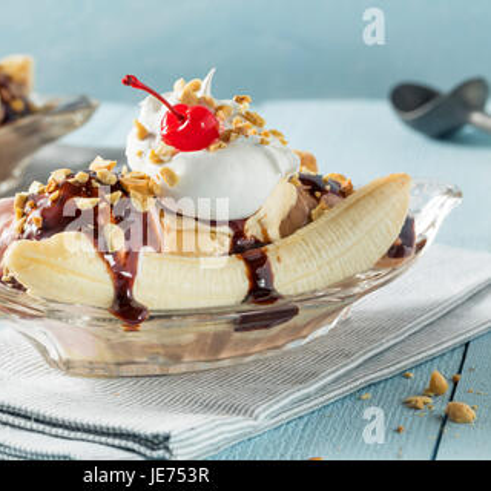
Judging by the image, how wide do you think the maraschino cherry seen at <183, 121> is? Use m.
Looks like 0.018 m.

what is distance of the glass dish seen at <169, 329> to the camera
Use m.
Its depth is about 0.572 m.

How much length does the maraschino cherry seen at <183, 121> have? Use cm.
My estimate is 4.2 cm.

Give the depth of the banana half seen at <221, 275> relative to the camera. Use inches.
It's 22.7 in away.

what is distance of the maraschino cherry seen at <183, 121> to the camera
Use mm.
It's roughly 597 mm from the lens.

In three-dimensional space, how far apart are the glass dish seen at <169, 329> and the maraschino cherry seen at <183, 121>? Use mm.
83 mm

